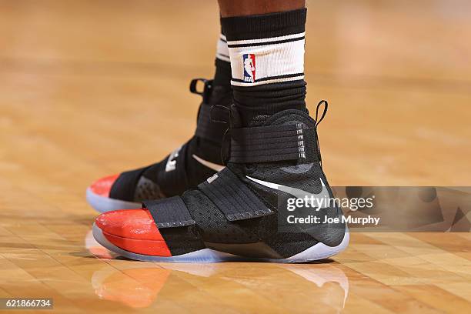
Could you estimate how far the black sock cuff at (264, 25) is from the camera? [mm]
In camera coordinates, the black sock cuff at (264, 25) has a depth of 1828 mm.
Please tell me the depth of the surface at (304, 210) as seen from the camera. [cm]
The surface at (304, 210) lies at roughly 184.9 cm from the camera.
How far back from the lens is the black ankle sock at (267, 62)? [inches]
From where the picture was taken, the black ankle sock at (267, 62) is about 72.5 in away.
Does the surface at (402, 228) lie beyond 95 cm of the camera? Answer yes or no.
yes
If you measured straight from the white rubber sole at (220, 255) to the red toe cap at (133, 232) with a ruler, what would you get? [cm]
The estimated distance from the red toe cap at (133, 232) to the white rubber sole at (220, 255) is 11.6 cm.
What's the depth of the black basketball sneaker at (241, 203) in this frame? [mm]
Seen from the camera, the black basketball sneaker at (241, 203) lies at a depth of 1859 mm.
